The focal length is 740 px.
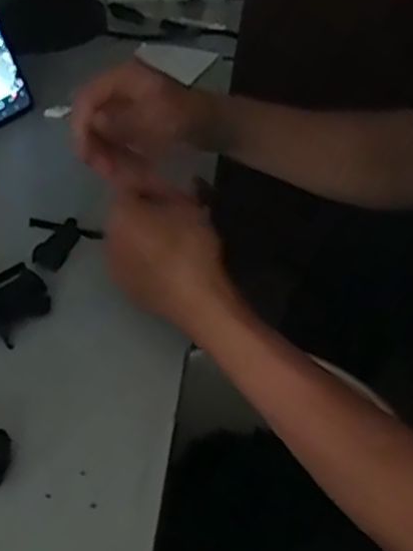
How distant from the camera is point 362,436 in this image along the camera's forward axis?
389 millimetres

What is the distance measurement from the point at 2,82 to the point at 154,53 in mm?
197

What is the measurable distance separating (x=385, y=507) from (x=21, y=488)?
0.652ft

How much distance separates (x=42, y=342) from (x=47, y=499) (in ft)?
0.393

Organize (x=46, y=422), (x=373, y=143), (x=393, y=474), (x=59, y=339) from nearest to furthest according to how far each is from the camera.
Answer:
(x=393, y=474), (x=46, y=422), (x=59, y=339), (x=373, y=143)

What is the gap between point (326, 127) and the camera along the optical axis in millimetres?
599

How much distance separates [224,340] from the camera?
415 mm

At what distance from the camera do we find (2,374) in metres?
0.469

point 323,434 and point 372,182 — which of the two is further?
point 372,182

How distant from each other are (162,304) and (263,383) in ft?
0.281

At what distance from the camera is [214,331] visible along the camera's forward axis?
1.365 ft

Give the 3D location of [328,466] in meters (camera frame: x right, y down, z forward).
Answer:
(0.065, 0.103, 0.396)

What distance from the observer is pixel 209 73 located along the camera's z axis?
0.870 m

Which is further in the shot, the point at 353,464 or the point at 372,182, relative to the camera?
the point at 372,182

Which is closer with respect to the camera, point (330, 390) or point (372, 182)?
point (330, 390)

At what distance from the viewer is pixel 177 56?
868 mm

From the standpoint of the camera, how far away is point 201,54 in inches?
34.10

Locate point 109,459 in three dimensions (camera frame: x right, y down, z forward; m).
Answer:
(-0.056, 0.107, 0.420)

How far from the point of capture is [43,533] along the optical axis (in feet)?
1.269

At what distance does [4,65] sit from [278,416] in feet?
1.629

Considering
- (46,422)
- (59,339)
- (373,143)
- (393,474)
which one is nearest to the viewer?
(393,474)

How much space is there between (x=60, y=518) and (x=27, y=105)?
0.482 meters

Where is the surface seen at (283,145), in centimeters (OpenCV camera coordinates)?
(6.1, -10.4, 61.4)
